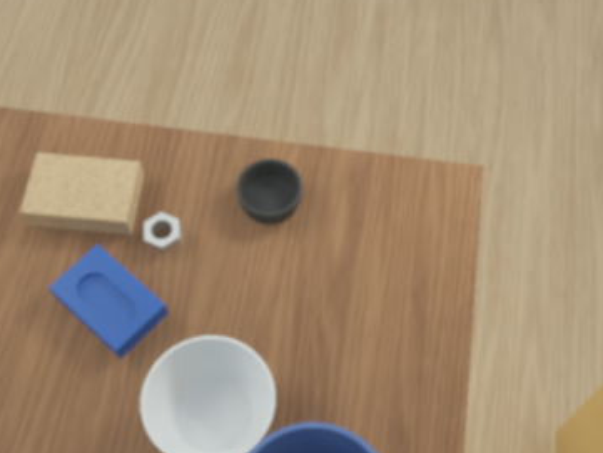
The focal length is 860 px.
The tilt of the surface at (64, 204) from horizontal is 0°.
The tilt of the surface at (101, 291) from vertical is 89°.
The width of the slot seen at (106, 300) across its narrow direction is 2.4 cm.
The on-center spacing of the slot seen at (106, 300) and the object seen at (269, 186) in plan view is 14.8 cm.
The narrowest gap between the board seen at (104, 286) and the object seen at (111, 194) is 1.8 cm.
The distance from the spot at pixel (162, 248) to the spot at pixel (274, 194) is 9.7 cm.
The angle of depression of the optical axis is 62°.
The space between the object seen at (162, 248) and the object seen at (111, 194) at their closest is 1.1 cm.
